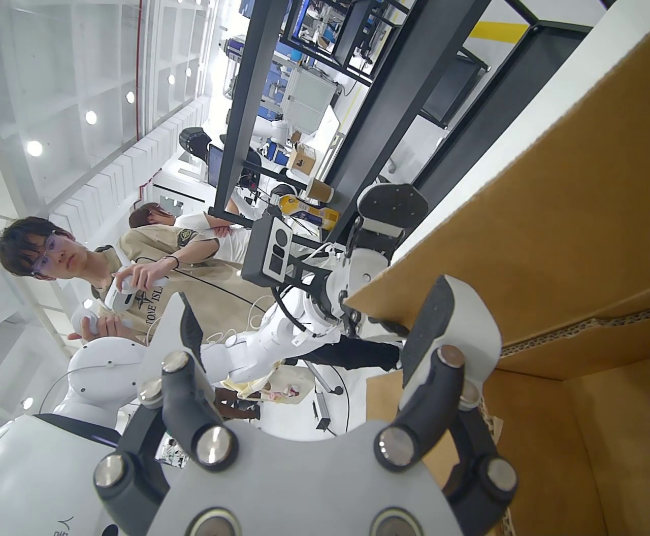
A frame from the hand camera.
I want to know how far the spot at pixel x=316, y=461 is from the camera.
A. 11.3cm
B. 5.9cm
B
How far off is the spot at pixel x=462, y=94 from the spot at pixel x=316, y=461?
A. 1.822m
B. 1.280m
A
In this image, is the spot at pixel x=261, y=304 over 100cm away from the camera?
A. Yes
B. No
B
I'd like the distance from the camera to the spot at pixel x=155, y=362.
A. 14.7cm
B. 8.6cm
B
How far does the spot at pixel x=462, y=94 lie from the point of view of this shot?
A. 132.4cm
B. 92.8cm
A
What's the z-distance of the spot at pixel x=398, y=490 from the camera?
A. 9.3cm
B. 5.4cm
B
